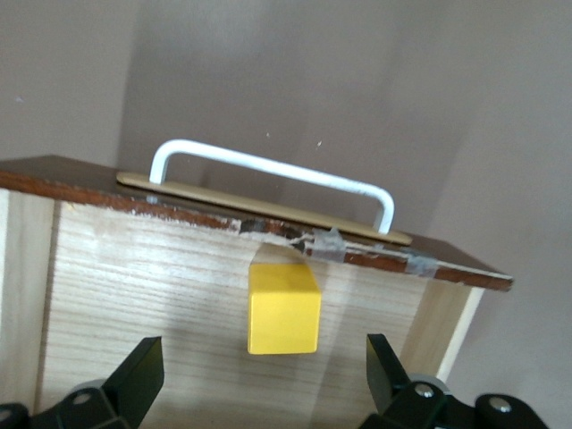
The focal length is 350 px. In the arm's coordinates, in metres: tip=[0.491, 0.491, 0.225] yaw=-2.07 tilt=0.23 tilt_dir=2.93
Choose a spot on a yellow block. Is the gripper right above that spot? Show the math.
Yellow block: pixel (284, 295)
Where the gripper would land: (263, 245)
Gap right in the image: about 0.013 m
Gap up in the image: about -0.013 m
Image right, in the arm's axes = (cos(yaw), sin(yaw)) = (cos(-2.07), sin(-2.07)) = (-0.479, -0.878)
Image up, in the arm's axes = (-sin(yaw), cos(yaw)) = (0.878, -0.479)
Move = gap right * image right + gap up * image up = 0.013 * (-0.479, -0.878) + (-0.013) * (0.878, -0.479) = (-0.018, -0.005) m
Goal = tip + move = (0.491, 0.491) + (-0.018, -0.005) = (0.473, 0.486) m
Distance to move = sqrt((-0.018)^2 + (-0.005)^2) = 0.019 m
Lined up (within 0.02 m)? 0.019 < 0.02, so yes
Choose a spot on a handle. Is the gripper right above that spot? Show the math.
Handle: pixel (170, 147)
Where the gripper would land: (263, 245)
Gap right in the image: about -0.055 m
Gap up in the image: about 0.080 m
Image right, in the arm's axes = (cos(yaw), sin(yaw)) = (cos(-2.07), sin(-2.07)) = (-0.479, -0.878)
Image up, in the arm's axes = (-sin(yaw), cos(yaw)) = (0.878, -0.479)
Move = gap right * image right + gap up * image up = -0.055 * (-0.479, -0.878) + 0.080 * (0.878, -0.479) = (0.097, 0.010) m
Goal = tip + move = (0.491, 0.491) + (0.097, 0.010) = (0.588, 0.501) m
Distance to move = sqrt(0.097^2 + 0.010^2) = 0.098 m
Lined up (within 0.02 m)? 0.098 >= 0.02, so no
